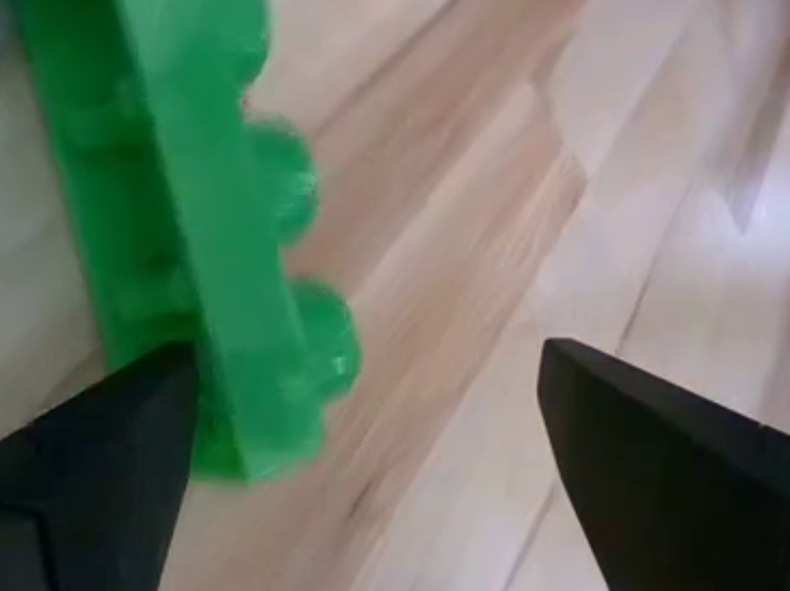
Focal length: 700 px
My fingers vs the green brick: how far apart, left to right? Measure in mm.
left: 30
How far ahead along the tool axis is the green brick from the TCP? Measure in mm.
6
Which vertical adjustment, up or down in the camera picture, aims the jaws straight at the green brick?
up
